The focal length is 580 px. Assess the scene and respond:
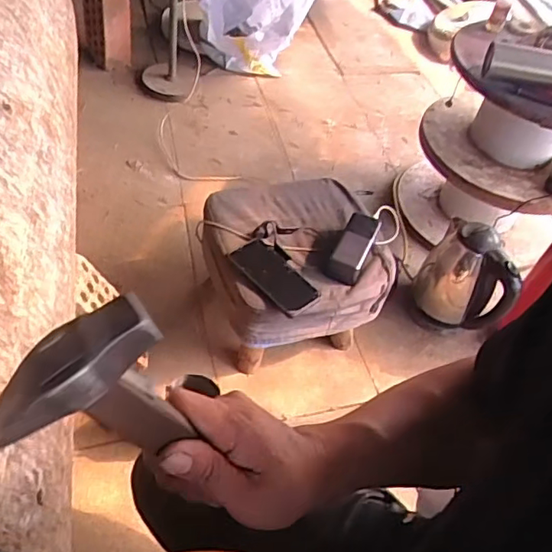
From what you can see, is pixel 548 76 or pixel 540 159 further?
pixel 540 159

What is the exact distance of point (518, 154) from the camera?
123.4 cm

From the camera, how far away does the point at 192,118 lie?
4.923 ft

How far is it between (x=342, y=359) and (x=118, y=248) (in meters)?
0.516

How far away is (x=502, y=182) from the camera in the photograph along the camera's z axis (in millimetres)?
1194

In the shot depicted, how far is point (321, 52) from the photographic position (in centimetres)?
180.3

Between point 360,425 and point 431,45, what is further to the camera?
point 431,45

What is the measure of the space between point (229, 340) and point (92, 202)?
459 mm

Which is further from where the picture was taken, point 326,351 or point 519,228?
point 519,228

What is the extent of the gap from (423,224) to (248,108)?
585mm

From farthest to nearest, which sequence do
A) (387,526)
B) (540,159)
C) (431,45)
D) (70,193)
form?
(431,45), (540,159), (70,193), (387,526)

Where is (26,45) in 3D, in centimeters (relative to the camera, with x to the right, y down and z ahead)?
(-29.1, -26.8, 67.0)

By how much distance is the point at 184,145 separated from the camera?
4.706 feet

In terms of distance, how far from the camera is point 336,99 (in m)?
1.689

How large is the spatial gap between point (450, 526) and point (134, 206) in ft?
3.122

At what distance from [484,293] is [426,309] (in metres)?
0.125

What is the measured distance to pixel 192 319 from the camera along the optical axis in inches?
44.29

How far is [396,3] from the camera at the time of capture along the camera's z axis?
212.5 cm

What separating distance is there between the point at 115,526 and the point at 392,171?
3.506 ft

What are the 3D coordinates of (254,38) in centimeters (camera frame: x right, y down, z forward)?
(-5.6, -63.3, 153.7)

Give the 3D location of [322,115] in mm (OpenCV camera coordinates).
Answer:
(130, -452, 1618)

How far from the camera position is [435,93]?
1.792 metres

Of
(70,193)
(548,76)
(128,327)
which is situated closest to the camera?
(128,327)
